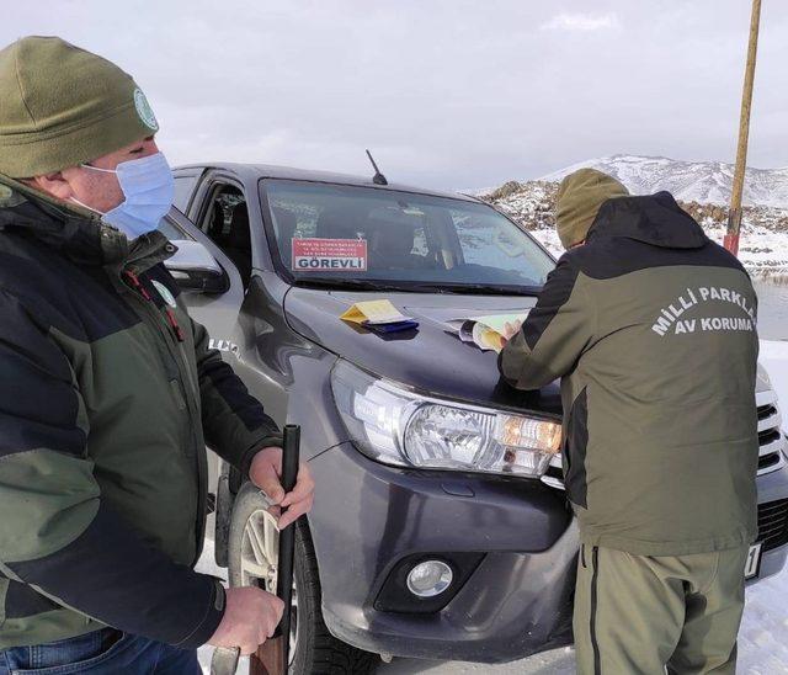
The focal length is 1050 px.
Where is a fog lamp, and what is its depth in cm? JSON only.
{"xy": [430, 578], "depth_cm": 217.3}
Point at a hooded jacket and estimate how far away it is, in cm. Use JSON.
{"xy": [649, 382], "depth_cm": 206.9}
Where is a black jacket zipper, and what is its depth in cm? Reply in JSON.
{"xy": [184, 376], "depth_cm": 177.3}
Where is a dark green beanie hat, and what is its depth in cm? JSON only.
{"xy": [582, 202], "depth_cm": 240.2}
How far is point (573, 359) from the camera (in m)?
2.147
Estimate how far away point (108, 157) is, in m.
1.695
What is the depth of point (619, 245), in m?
2.129
